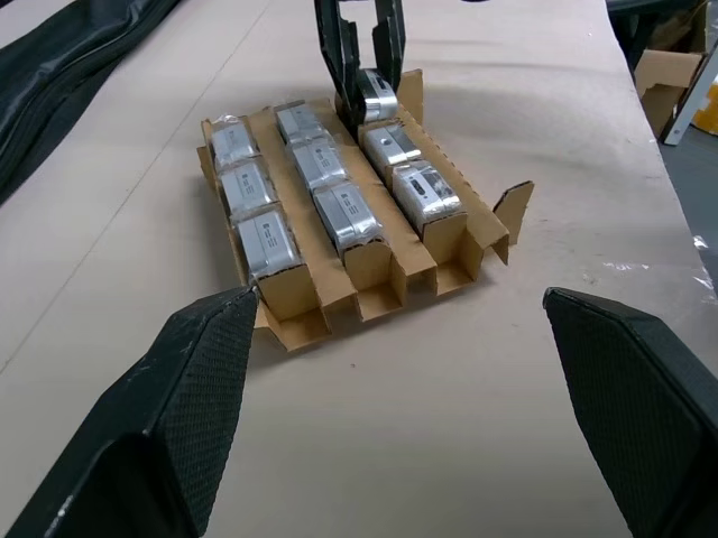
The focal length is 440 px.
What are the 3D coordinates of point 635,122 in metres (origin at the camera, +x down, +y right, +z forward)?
(-0.115, 0.213, 0.330)

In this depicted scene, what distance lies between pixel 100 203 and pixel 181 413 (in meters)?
0.306

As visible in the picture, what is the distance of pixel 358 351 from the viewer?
227 millimetres

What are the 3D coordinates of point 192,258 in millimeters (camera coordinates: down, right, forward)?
(-9, -102, 274)

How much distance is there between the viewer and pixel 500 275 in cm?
25.2

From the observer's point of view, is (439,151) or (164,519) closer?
(164,519)

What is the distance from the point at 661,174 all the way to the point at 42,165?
1.513 feet

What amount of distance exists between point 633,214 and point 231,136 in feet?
0.858

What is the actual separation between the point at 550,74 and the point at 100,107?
406 millimetres

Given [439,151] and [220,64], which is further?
[220,64]

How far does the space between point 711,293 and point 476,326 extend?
0.435 ft

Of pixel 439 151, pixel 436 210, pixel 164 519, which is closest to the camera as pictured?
pixel 164 519

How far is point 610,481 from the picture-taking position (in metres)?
0.076

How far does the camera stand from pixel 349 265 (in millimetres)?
229

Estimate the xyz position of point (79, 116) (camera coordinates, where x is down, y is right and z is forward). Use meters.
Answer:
(-0.140, -0.247, 0.388)

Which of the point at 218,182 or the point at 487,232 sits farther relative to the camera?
the point at 218,182

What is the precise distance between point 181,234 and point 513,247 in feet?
0.690

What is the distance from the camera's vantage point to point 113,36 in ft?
1.427

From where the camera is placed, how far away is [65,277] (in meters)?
0.270

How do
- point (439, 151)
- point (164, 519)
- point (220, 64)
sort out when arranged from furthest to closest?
point (220, 64) → point (439, 151) → point (164, 519)

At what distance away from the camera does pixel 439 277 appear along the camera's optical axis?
0.246 meters

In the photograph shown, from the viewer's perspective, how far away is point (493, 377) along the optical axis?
21.2 centimetres

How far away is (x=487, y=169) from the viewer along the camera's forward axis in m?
0.309
